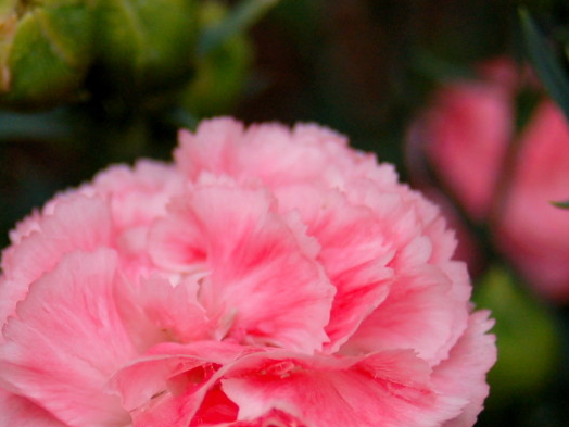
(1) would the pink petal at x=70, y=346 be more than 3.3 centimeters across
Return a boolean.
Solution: False
